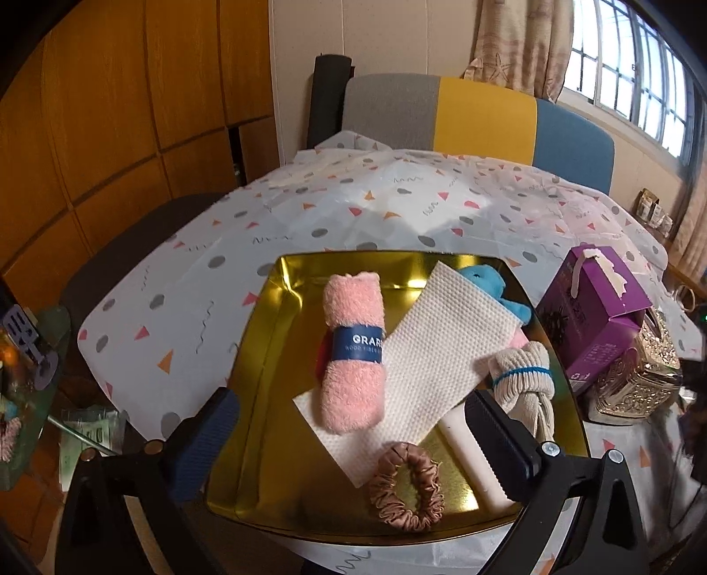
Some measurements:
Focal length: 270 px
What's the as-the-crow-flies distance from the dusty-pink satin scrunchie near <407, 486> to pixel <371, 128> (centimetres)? Close to 111.0 cm.
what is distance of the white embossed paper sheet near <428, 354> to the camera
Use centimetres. Around 24.4 cm.
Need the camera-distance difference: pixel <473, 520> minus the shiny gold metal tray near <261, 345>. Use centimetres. Something like -11.3 cm.
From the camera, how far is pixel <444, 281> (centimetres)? Close to 23.8 cm.
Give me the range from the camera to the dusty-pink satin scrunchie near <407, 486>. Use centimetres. It's about 17.4 cm away.
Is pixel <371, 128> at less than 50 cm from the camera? nope
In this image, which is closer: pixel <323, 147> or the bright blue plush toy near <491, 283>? The bright blue plush toy near <491, 283>.
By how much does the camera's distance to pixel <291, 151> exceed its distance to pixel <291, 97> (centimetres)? Around 23.6 cm, I think.
